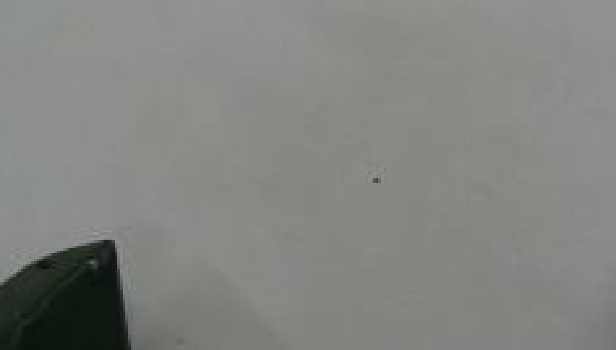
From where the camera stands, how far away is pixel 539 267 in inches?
3.85

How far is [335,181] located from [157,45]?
53 mm

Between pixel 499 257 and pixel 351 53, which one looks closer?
pixel 499 257

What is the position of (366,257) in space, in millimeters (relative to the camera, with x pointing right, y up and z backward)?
(11, -15, -101)

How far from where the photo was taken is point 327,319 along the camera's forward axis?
0.096m

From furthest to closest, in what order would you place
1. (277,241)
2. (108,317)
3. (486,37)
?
(486,37), (277,241), (108,317)

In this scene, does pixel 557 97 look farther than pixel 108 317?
Yes

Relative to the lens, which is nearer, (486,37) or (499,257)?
(499,257)

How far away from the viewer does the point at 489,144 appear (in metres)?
0.112

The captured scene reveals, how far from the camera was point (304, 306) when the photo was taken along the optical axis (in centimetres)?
9.8

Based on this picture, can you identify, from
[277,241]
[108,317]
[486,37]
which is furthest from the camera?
[486,37]

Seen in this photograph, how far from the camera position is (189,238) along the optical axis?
106mm

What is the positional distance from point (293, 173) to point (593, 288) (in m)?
0.059

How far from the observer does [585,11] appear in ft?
0.422

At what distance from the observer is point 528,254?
0.099 meters

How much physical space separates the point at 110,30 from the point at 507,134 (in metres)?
0.091

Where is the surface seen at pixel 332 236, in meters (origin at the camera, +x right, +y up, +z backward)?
(0.005, -0.011, -0.104)

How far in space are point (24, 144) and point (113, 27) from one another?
34mm

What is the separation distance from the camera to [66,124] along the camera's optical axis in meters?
0.122

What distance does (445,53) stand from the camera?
0.409ft

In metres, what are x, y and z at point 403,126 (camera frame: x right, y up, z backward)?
(0.020, 0.010, -0.116)

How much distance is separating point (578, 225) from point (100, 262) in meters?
0.082
